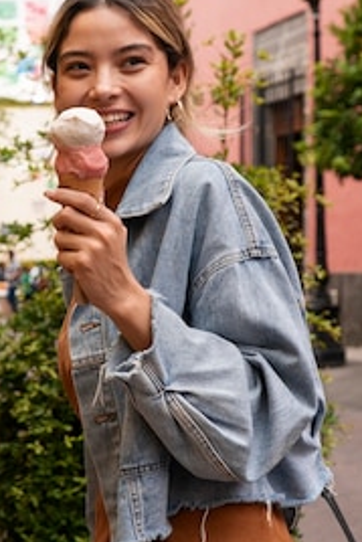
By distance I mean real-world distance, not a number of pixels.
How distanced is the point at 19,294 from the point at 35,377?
41cm

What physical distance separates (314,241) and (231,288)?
13.9m

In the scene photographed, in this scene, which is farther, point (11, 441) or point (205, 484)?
point (11, 441)

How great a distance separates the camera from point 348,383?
11802 mm

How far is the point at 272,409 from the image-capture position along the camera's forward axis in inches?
63.5

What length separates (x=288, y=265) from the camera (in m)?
1.78

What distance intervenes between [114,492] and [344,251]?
45.3 ft

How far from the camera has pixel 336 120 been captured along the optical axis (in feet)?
35.8

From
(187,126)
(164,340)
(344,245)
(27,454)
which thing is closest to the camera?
(164,340)

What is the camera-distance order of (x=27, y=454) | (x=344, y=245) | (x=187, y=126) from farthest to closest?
(x=344, y=245) > (x=27, y=454) > (x=187, y=126)

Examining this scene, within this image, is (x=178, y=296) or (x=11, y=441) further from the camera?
(x=11, y=441)

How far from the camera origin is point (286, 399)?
1618 mm

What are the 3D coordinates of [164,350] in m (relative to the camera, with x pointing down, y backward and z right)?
(0.10, -1.53, -0.02)

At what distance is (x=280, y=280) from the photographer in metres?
1.67

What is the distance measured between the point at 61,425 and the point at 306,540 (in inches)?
108

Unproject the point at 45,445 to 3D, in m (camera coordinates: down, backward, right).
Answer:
(0.53, -3.55, -0.41)

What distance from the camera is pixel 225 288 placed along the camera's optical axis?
1.61 meters

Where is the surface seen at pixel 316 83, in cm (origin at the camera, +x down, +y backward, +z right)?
(-174, -1118, 126)

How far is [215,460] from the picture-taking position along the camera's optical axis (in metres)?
1.55

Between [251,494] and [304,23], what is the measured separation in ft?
49.9

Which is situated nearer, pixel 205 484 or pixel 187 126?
pixel 205 484

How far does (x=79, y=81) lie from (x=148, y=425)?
550 millimetres

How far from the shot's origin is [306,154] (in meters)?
4.26
